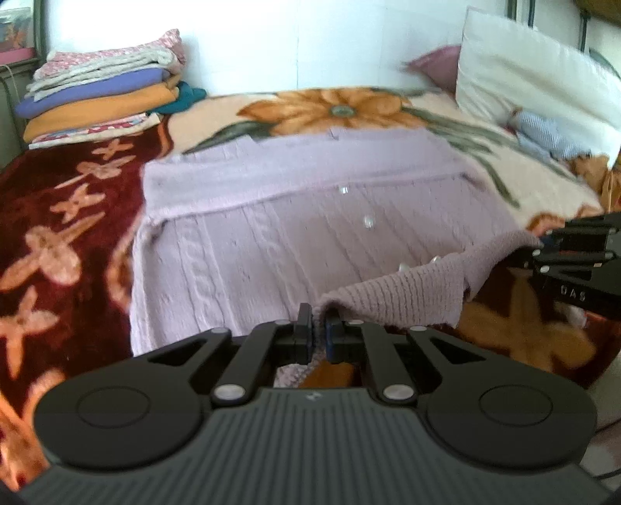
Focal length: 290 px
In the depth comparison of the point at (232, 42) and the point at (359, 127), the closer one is the point at (359, 127).
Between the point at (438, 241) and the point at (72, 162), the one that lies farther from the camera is the point at (72, 162).
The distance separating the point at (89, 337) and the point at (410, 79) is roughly 1277 millimetres.
